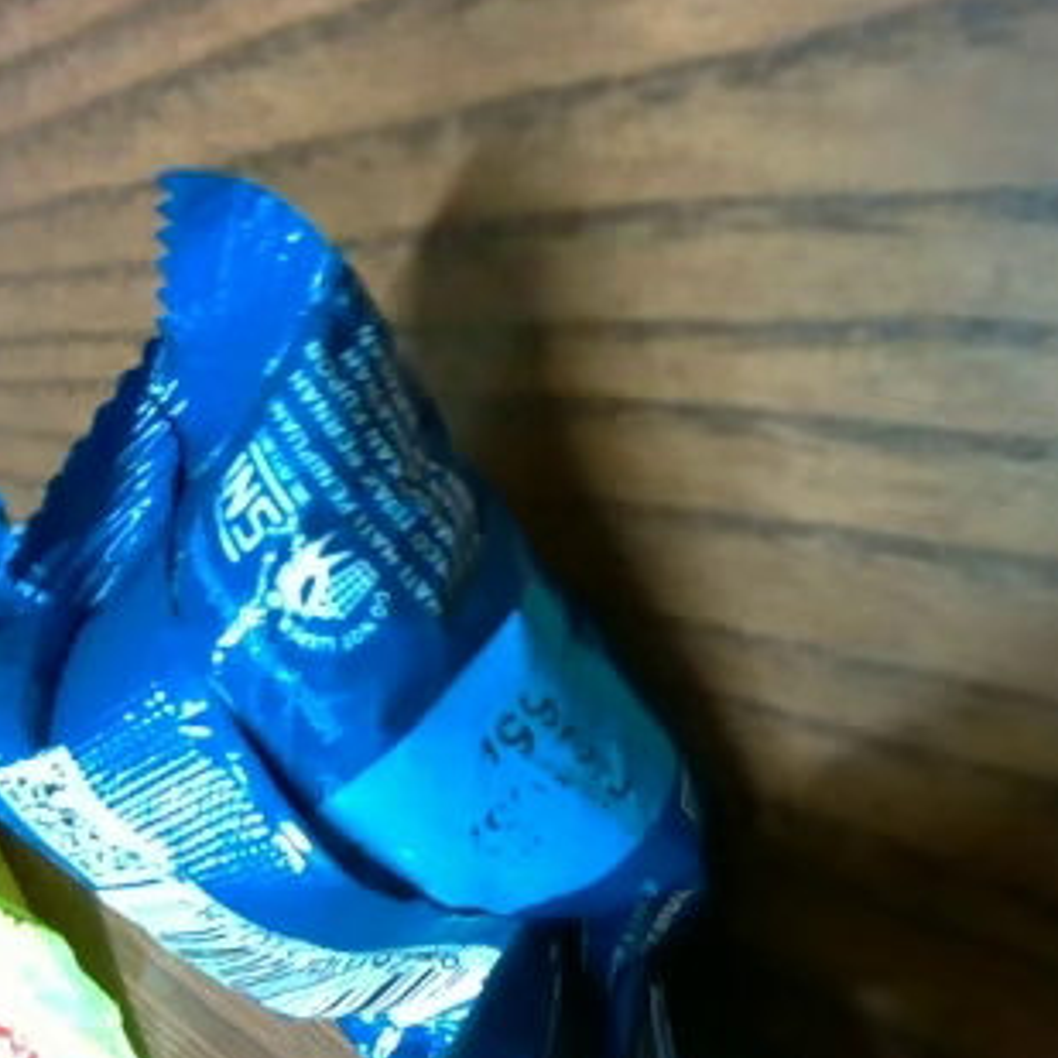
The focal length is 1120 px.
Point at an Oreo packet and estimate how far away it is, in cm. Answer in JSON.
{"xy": [255, 676], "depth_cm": 7.0}
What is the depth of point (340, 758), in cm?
7.3
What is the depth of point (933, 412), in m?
0.07
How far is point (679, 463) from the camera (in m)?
0.08
